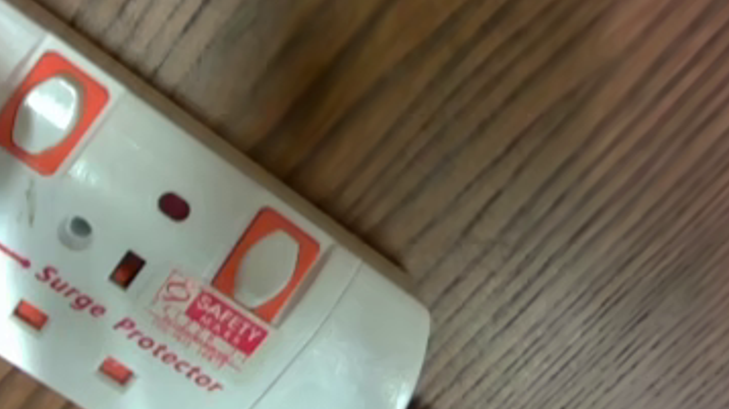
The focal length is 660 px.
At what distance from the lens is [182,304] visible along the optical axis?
13.5cm

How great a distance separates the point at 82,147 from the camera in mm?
126

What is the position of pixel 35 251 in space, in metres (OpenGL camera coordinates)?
(-0.068, -0.010, -0.128)

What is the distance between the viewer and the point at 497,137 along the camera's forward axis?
0.530 feet

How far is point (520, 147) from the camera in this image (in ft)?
0.534

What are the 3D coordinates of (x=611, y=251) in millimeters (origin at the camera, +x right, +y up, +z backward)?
(60, -12, -173)

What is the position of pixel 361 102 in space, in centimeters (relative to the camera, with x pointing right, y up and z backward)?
(-0.1, 2.3, -15.5)

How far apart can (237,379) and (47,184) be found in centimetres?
5.8

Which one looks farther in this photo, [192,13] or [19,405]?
[19,405]

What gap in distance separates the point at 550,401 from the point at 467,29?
3.93 inches

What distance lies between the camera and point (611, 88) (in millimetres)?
162

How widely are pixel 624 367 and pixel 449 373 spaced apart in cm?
4.5

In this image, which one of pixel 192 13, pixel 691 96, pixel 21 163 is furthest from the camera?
pixel 691 96

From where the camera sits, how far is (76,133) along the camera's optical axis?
12.6 cm

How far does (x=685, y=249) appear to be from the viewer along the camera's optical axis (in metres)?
0.176

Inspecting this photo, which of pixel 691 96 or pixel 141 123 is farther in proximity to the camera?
pixel 691 96

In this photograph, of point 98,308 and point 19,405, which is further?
point 19,405

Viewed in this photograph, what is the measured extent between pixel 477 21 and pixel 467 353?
0.082 meters

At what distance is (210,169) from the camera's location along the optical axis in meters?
0.134

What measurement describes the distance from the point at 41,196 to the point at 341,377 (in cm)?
7.4

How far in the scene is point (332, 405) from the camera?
146 mm

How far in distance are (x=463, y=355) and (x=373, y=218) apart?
0.146 ft

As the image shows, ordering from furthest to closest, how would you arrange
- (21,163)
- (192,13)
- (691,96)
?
(691,96), (192,13), (21,163)
